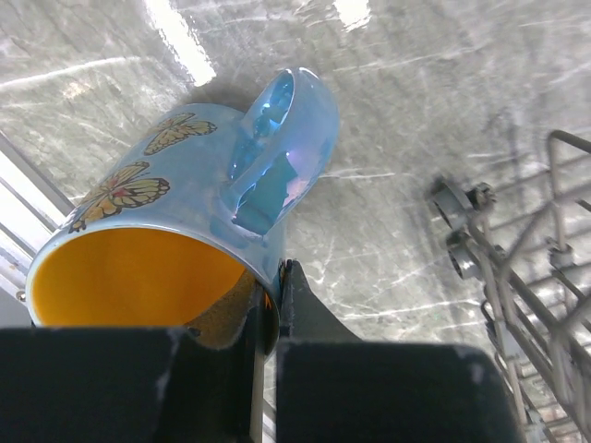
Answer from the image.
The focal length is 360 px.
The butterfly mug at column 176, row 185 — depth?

11.2 cm

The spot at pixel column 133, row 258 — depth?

15.6 cm

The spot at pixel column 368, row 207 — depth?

25.5 cm

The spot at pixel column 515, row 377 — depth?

22.9 cm

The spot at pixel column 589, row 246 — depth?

27.9 cm

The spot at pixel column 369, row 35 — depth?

19.9 cm

